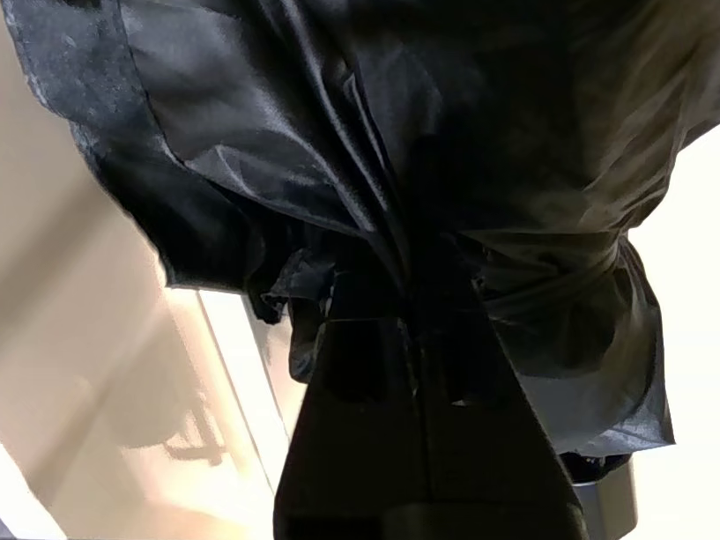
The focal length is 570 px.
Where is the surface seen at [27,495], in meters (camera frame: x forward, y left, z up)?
(0.115, 0.068, -0.046)

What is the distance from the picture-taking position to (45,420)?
115 mm

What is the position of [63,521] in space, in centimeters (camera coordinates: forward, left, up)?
(12.3, 6.5, -5.5)

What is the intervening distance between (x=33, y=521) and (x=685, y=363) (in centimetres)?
19.8

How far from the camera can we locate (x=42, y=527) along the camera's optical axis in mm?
122

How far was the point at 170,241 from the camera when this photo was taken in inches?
5.01

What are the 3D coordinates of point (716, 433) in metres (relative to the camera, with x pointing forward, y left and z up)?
(0.210, -0.129, -0.059)

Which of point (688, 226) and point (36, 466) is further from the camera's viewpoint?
point (688, 226)

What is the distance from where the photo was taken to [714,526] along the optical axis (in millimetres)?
241

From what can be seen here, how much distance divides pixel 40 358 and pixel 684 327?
18.5 cm

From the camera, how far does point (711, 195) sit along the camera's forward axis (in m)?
0.159

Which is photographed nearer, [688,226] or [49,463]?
[49,463]

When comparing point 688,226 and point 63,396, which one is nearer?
point 63,396

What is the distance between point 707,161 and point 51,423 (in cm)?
17.3

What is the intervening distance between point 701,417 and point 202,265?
0.183 metres

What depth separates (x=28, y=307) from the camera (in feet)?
0.359

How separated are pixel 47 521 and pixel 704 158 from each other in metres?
0.183

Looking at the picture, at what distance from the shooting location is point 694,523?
0.800ft

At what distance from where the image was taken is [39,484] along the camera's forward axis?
11.5cm

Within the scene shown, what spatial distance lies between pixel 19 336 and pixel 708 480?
243mm

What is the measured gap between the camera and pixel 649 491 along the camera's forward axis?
24.1 centimetres
